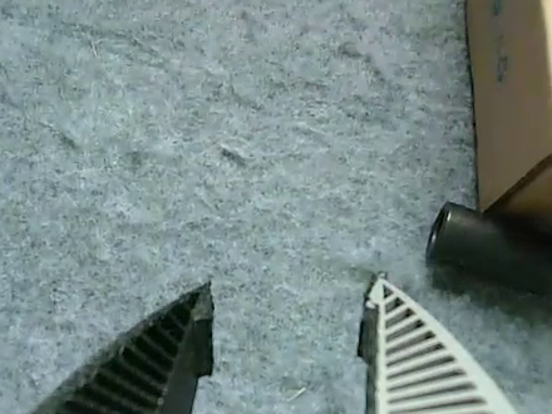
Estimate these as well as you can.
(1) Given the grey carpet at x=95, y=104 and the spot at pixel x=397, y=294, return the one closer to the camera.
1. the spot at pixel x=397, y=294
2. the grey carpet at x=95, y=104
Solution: 1. the spot at pixel x=397, y=294
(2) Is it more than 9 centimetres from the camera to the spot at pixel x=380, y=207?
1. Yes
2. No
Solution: 1. Yes
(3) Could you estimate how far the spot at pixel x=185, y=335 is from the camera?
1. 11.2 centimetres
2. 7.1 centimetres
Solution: 1. 11.2 centimetres
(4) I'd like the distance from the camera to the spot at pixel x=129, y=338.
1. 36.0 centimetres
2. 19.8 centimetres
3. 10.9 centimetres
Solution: 3. 10.9 centimetres
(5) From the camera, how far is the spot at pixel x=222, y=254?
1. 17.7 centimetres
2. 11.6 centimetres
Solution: 1. 17.7 centimetres
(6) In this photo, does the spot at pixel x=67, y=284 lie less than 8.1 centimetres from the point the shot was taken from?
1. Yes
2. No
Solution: 2. No
